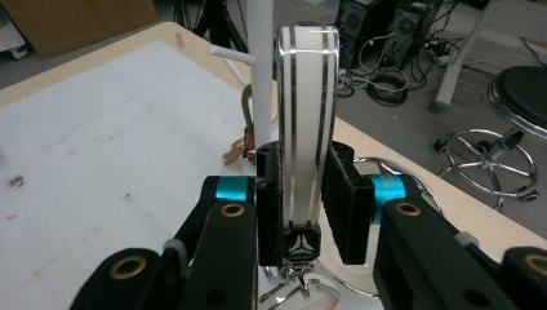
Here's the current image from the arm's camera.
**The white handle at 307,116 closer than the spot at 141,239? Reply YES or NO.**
YES

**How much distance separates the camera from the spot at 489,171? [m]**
1.043 metres or so.

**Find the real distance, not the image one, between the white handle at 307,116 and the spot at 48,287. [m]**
Best guess: 0.362 metres.

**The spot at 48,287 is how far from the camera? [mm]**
Estimated at 297 millimetres.

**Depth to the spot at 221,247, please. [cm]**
It's about 5.7 centimetres away.

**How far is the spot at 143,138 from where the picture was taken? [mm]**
428 millimetres.

